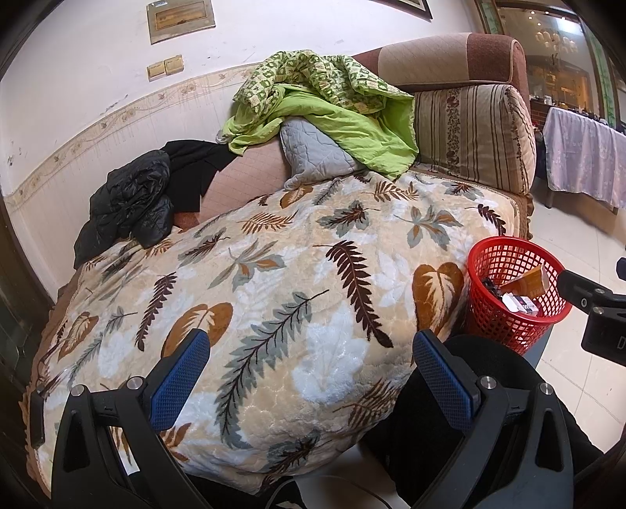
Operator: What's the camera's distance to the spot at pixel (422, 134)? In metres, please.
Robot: 0.703 metres
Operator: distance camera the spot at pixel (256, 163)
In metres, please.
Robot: 0.803 metres
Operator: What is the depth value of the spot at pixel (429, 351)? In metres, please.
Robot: 0.088 metres
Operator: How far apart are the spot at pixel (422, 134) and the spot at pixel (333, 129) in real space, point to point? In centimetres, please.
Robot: 31.7 centimetres
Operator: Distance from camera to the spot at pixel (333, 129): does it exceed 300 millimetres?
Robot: yes
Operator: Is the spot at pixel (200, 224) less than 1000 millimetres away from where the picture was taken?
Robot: yes
